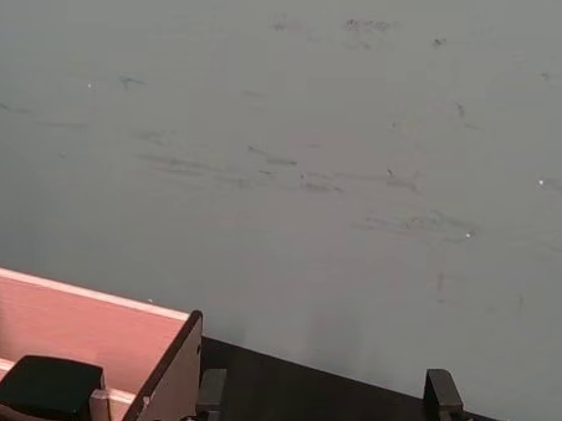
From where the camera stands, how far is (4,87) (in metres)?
0.43

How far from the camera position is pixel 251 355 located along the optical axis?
0.44 m

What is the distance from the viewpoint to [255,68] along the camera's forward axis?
1.171 ft

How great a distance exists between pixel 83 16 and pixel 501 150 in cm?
32.1

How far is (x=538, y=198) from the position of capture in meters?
0.34

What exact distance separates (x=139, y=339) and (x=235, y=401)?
0.14 meters

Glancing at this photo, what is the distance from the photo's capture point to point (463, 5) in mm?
302

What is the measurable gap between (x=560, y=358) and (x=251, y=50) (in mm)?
340

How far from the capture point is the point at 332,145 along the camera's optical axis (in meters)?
0.36

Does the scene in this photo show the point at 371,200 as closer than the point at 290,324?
Yes

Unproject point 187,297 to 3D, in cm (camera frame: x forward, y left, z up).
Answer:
(46.1, 8.8, -8.2)

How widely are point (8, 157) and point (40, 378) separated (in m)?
0.31

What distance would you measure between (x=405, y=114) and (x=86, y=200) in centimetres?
29.0

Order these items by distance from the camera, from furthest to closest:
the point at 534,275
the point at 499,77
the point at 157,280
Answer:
the point at 157,280
the point at 534,275
the point at 499,77

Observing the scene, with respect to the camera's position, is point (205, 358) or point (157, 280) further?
point (157, 280)

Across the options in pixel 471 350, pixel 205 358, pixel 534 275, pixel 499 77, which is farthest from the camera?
pixel 205 358

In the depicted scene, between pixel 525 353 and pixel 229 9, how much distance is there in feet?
1.15

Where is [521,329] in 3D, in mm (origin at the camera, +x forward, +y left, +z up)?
(379, -193, -96)

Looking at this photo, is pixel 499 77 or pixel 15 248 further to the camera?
pixel 15 248

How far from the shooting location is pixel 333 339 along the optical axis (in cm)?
43.3

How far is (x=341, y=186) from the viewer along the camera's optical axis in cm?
37.5

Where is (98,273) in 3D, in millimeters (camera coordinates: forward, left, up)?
(480, 176, -62)

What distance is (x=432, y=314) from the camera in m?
0.40
